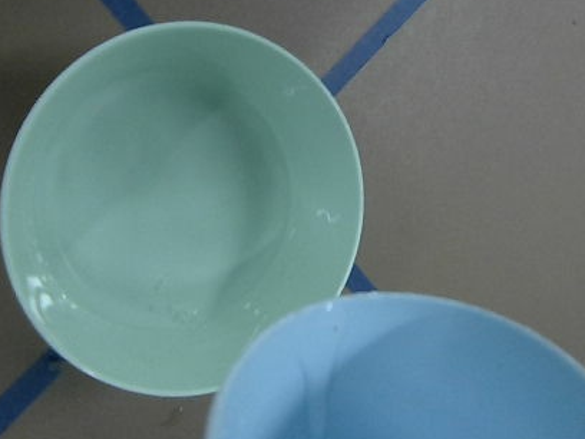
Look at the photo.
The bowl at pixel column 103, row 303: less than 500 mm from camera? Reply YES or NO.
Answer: YES
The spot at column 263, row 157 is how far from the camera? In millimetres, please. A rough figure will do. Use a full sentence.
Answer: Relative to the camera, the spot at column 263, row 157 sits at a depth of 261 mm.
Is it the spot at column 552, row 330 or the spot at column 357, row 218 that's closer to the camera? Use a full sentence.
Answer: For the spot at column 552, row 330 versus the spot at column 357, row 218, closer to the camera is the spot at column 357, row 218.
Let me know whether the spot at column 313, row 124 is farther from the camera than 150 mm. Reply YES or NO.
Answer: YES
